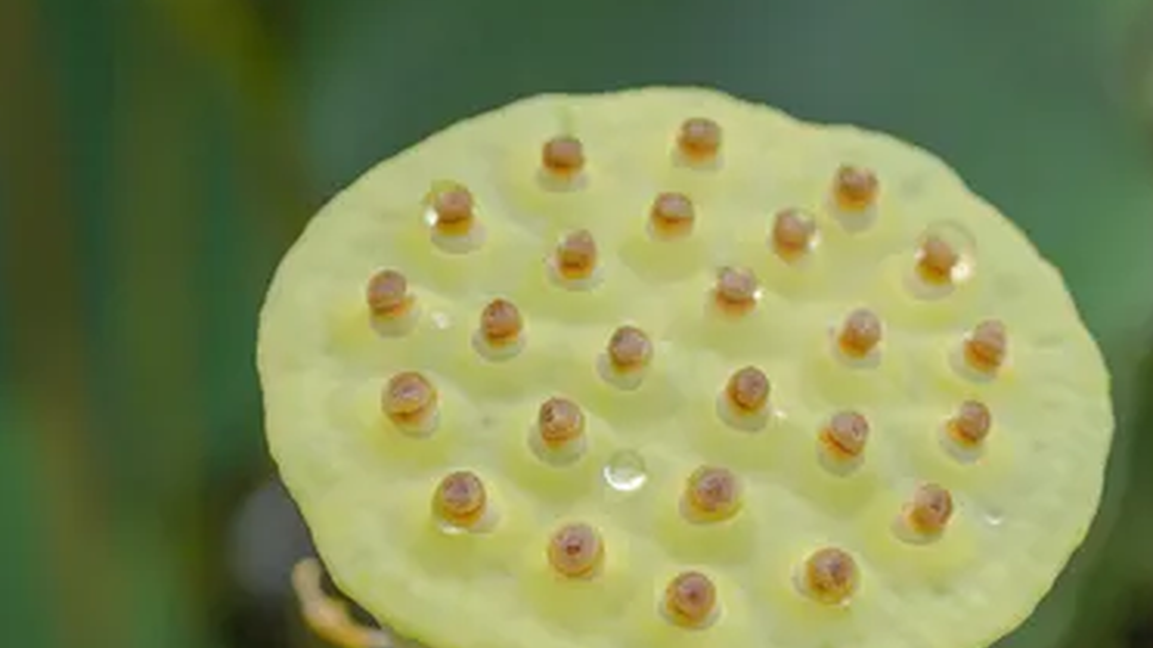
- distance from camera to the spot at column 590, row 336: 0.225 m
- depth at the lotus seed pod at column 677, row 413: 0.222 m
- lens-to-spot at column 915, row 469 distance: 0.223 m
- the spot at column 915, row 469 to the lotus seed pod at column 677, row 413 straight line: 0.015 m
- the spot at column 860, row 603 z-depth: 0.214 m
